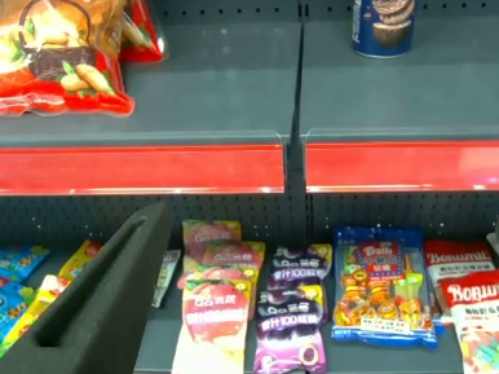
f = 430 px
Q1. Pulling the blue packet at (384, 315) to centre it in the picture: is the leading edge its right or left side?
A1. left

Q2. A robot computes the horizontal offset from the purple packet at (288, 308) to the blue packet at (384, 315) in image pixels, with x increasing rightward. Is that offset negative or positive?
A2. positive

